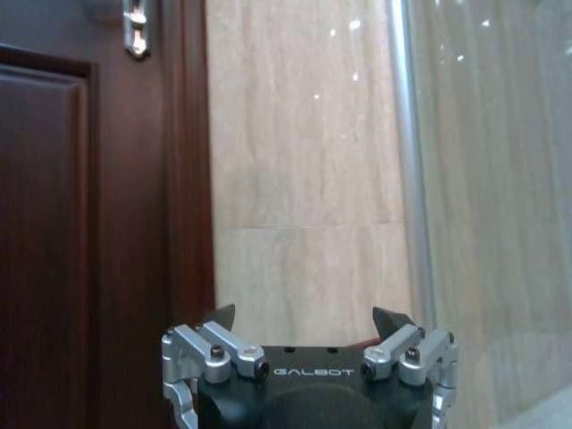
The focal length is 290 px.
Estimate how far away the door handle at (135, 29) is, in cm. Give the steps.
Real size: about 4.8 cm
Edge pixels: (123, 30), (147, 29)
Size in the image = sqrt((147 - 123)^2 + (30 - 29)^2) = 24 px
Distance from the camera = focal length * real size / size in the image = 290 * 4.8 / 24 = 58.0 cm
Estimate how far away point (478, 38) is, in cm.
100.3
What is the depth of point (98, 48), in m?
0.583
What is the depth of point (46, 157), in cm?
53.1
